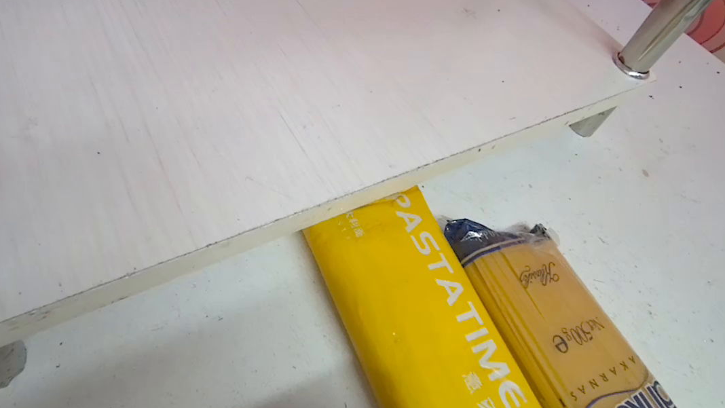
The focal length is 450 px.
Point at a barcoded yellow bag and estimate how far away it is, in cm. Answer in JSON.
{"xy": [440, 368], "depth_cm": 22.1}
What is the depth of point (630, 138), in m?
0.430
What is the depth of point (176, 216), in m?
0.195
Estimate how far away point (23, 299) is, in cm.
16.1
